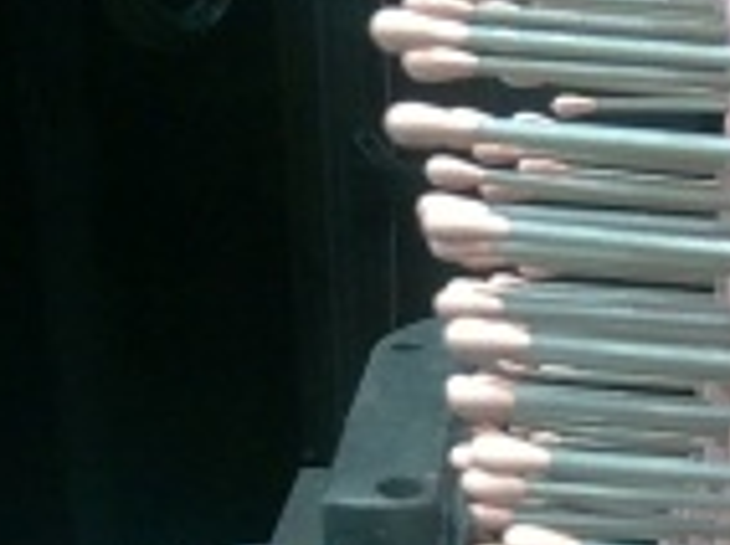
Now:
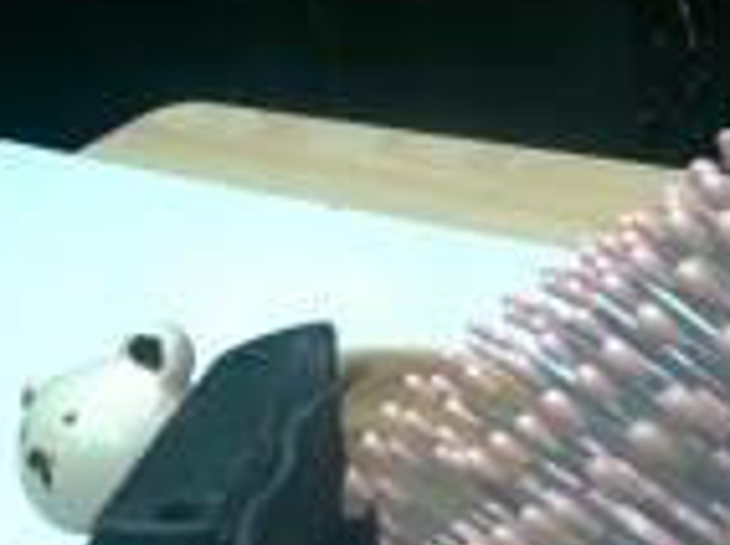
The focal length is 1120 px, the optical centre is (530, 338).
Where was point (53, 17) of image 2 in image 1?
[168, 390]
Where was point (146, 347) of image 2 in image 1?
out of view
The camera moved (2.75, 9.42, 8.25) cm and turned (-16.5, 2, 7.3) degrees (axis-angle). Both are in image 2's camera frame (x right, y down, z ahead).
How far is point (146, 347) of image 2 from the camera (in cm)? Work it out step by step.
Match in image 1: out of view, so can't triangulate
Depth by eye ~ 15.1 cm
